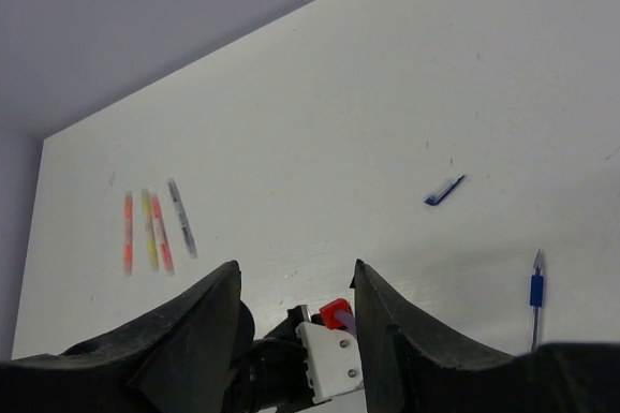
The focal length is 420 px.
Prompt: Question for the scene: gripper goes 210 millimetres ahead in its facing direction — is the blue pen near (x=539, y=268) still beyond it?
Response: No

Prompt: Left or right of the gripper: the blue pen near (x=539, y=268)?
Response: right

